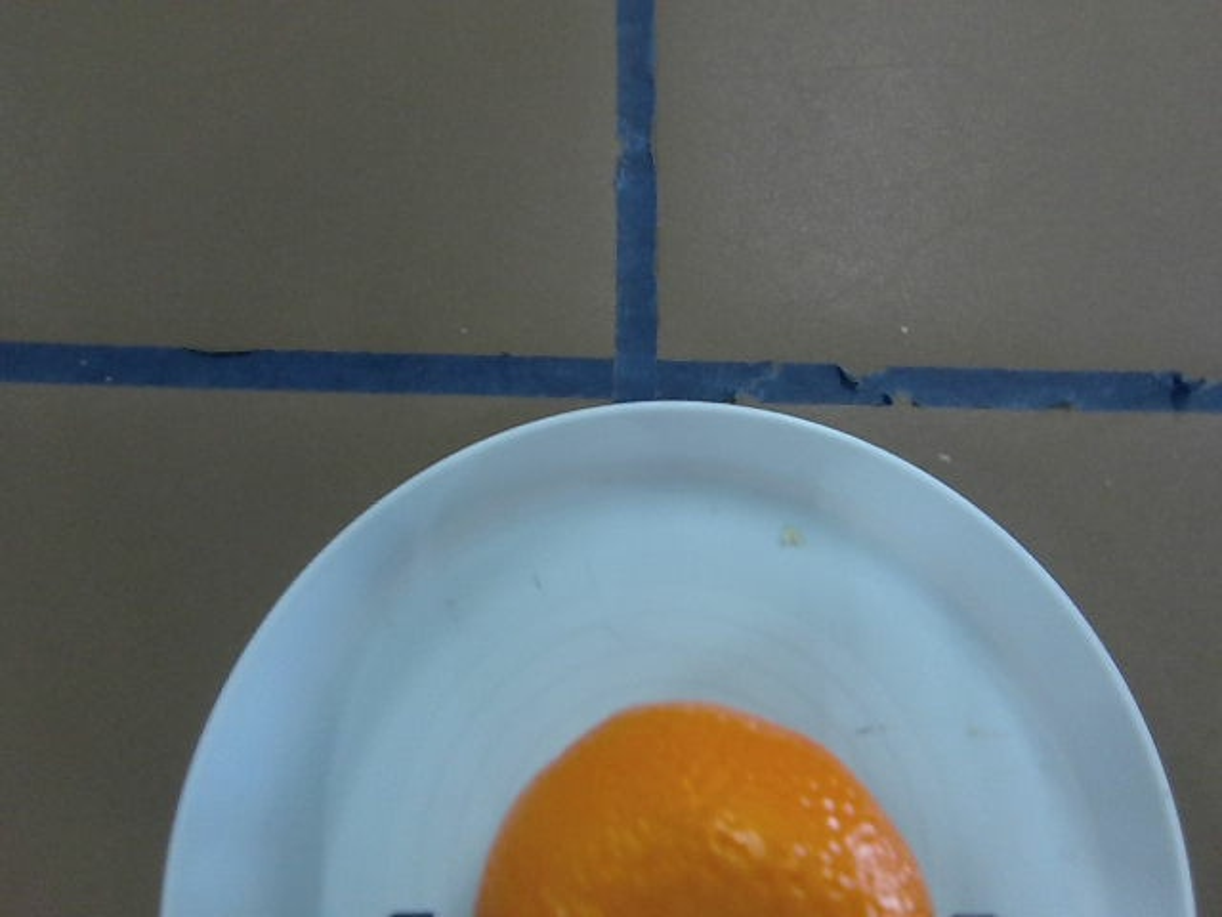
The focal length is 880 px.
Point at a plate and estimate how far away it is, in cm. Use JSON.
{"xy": [575, 572], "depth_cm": 19.0}
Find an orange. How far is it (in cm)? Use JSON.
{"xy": [701, 810], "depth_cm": 15.6}
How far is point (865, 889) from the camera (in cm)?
15.3
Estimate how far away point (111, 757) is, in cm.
18.4
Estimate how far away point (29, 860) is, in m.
0.179
